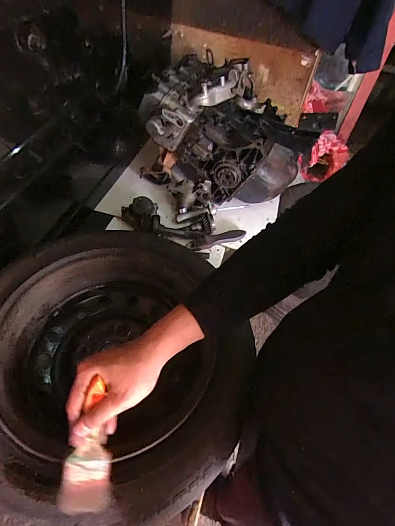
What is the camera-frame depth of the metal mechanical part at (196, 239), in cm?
93.5
